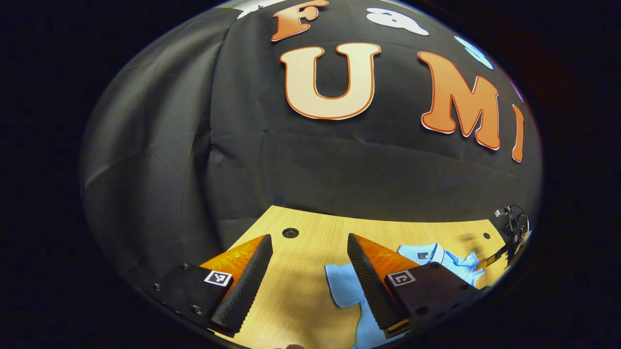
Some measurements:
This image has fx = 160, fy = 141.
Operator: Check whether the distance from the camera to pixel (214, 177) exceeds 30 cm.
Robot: Yes
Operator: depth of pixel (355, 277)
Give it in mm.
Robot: 301 mm
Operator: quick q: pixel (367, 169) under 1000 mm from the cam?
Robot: Yes
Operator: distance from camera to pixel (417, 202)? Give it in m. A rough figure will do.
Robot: 0.45 m
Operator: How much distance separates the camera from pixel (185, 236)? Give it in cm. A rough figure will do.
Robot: 42 cm
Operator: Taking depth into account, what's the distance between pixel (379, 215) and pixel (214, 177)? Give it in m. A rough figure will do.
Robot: 0.63 m
